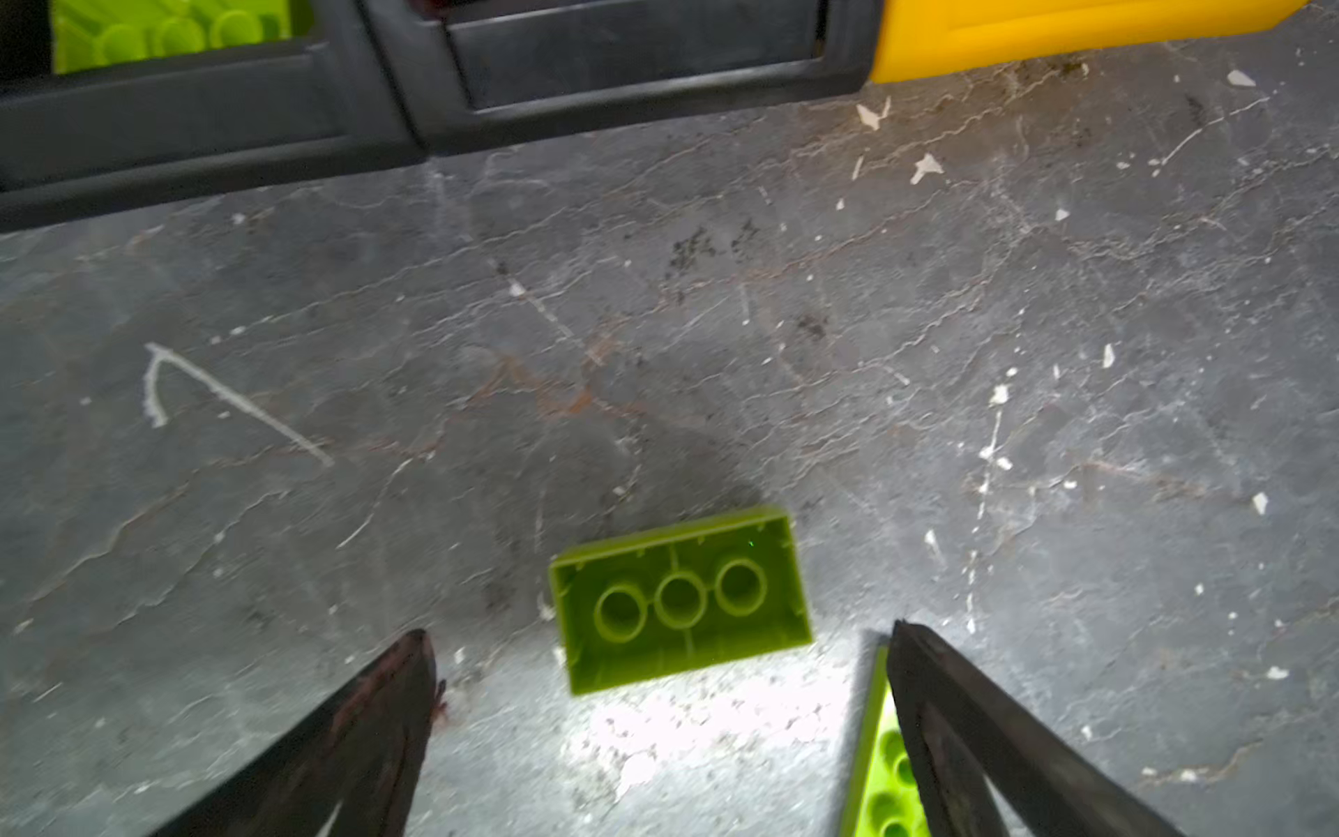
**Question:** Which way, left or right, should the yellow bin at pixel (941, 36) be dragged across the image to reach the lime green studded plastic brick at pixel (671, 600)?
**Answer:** left

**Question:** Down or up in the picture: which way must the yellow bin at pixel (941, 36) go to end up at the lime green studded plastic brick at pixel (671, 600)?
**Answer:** down

